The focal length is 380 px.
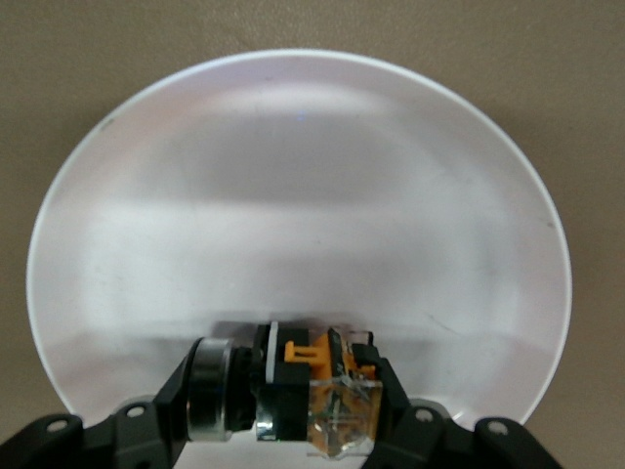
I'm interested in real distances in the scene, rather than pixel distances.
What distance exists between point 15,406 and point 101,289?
0.080 metres

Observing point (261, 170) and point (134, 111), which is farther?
point (261, 170)

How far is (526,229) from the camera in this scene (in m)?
0.127

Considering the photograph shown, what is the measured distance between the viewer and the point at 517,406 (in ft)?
0.470

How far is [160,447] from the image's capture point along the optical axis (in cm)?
9.1

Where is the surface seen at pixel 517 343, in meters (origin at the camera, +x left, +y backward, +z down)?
(-0.077, -0.143, 0.041)

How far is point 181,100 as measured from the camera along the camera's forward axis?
0.112 m

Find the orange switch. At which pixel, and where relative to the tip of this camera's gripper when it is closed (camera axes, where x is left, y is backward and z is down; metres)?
(302, 390), offset (-0.007, 0.044, -0.011)

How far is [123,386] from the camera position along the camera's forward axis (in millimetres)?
153

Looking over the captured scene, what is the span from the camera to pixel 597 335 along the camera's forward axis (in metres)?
0.153

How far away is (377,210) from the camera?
136 mm

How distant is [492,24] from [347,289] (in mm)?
102

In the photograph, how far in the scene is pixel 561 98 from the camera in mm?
125

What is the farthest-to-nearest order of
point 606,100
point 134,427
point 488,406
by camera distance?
point 488,406 → point 606,100 → point 134,427

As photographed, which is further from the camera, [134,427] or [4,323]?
[4,323]

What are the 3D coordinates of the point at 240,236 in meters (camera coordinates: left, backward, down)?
(0.027, -0.139, 0.000)

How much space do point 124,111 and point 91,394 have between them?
10.9 cm

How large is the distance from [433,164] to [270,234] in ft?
0.206
